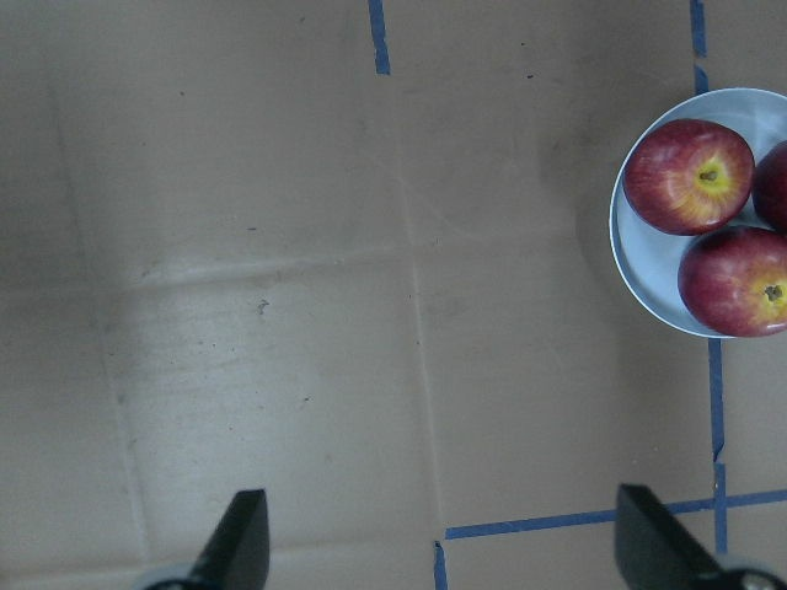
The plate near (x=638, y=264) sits 33.8 centimetres from the gripper's fingertips.
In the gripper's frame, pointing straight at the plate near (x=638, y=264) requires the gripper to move up.
